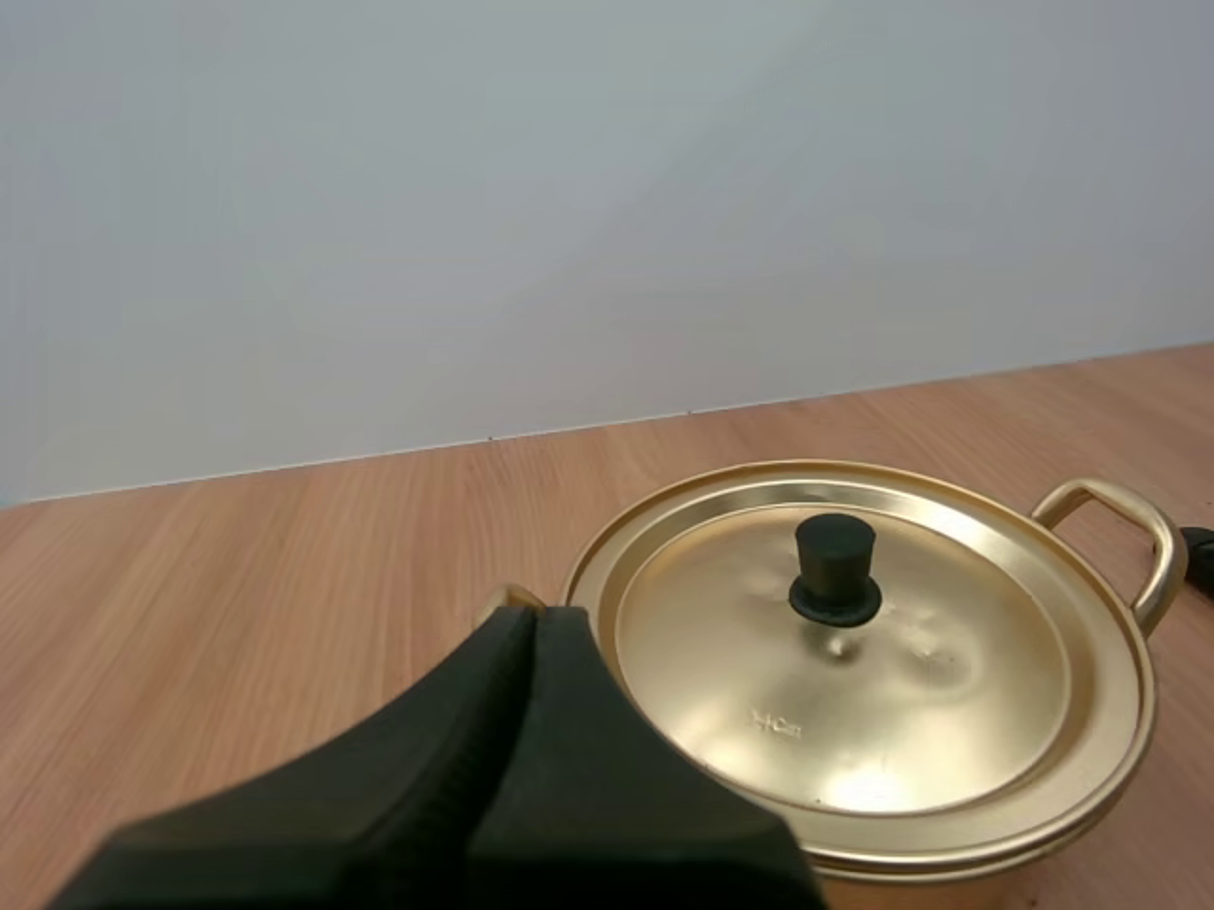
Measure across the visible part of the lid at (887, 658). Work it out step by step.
True size ≈ 16.7 cm
Opposite edges: (676, 486), (1088, 823)
Apparent size = √((1088 − 676)² + (823 − 486)²) = 532 px
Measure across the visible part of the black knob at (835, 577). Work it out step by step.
True size ≈ 3.3 cm
Opposite edges: (835, 514), (835, 626)
Apparent size = 626 − 514 = 112 px
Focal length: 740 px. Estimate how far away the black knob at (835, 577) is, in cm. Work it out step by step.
Depth = focal length × true size / apparent size = 740 × 3.3 / 112 = 21.8 cm
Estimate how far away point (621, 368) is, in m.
0.489
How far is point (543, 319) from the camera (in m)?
0.464
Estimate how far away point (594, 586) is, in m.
0.244
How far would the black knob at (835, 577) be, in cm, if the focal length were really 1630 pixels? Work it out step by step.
Depth = focal length × true size / apparent size = 1630 × 3.3 / 112 = 48.0 cm
